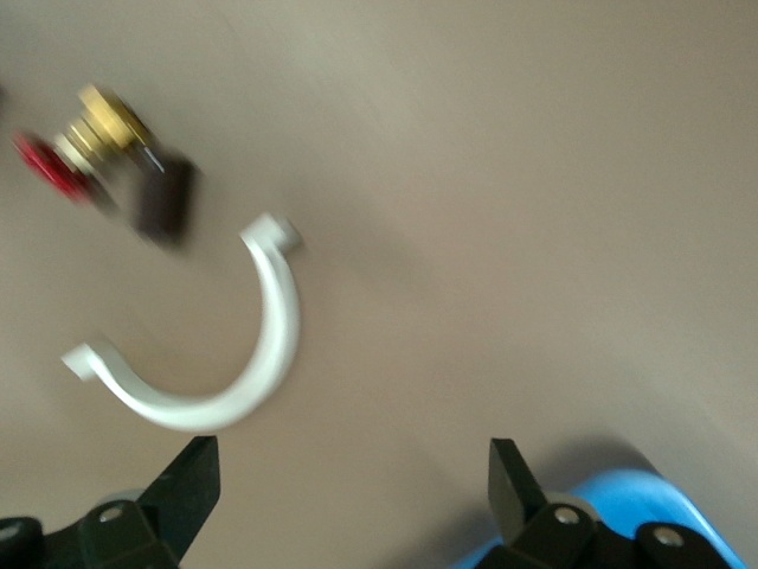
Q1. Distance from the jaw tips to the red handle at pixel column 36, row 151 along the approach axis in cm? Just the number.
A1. 15.6

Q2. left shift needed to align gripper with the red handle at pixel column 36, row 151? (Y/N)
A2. Y

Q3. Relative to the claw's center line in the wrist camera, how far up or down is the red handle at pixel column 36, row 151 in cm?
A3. up by 14.3

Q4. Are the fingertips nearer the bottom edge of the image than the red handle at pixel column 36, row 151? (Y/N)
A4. Y

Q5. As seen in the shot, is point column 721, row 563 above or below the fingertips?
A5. below

